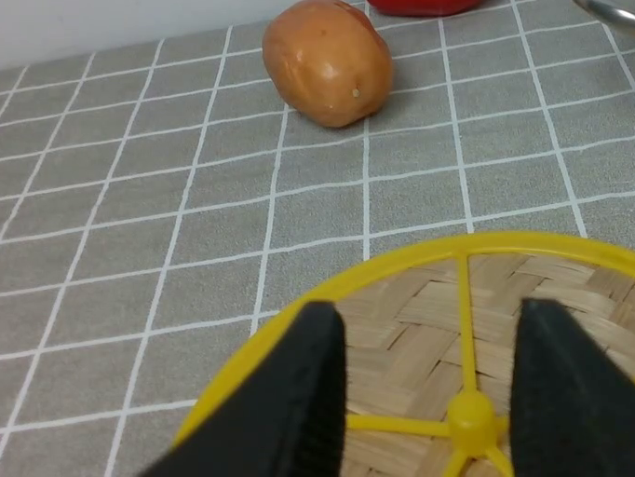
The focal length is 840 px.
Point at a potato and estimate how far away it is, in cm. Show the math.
Location: (327, 57)
Endpoints: (297, 3), (360, 119)
Span in the image = √((360 - 297)² + (119 - 3)²) = 132 px
True span ≈ 6.8 cm
Depth = focal length × true span / span in the image = 840 × 6.8 / 132 = 43.3 cm
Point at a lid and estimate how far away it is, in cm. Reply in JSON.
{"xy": [603, 309], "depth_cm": 28.6}
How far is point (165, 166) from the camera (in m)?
0.415
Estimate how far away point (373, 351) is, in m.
0.289
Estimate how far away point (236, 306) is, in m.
0.331
